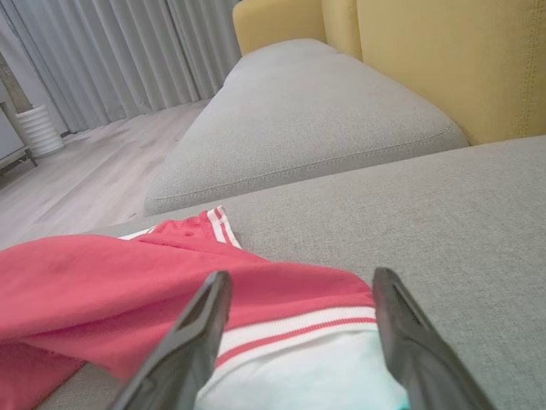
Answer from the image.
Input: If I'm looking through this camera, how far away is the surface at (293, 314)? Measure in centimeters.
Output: 14.3cm
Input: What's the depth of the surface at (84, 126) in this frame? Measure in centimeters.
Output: 385.1cm
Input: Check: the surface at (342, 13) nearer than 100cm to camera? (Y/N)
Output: N
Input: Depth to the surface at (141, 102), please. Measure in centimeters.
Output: 373.7cm
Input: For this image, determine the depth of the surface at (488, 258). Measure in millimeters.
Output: 206mm
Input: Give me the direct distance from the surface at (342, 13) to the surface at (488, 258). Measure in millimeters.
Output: 1651mm
